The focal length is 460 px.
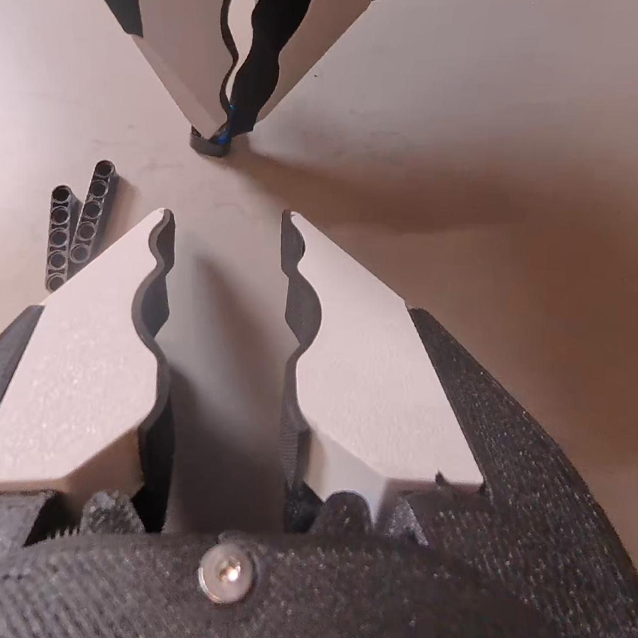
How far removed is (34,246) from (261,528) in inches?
4.65

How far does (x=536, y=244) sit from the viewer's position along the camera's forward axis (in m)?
0.18

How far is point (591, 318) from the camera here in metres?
0.18

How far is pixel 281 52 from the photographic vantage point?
4.40 inches

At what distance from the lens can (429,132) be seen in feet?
0.60

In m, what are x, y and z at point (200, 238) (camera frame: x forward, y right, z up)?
(0.157, -0.044, 0.029)

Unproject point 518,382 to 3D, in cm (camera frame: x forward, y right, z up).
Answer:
(17.1, 6.2, -1.9)

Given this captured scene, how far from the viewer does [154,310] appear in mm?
100

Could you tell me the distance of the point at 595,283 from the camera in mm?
185

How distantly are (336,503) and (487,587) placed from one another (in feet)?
0.06

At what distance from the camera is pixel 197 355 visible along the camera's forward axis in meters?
0.15

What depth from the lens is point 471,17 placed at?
0.20 m

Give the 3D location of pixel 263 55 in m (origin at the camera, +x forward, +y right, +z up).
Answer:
(0.119, -0.016, 0.074)

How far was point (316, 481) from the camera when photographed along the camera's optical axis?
78mm
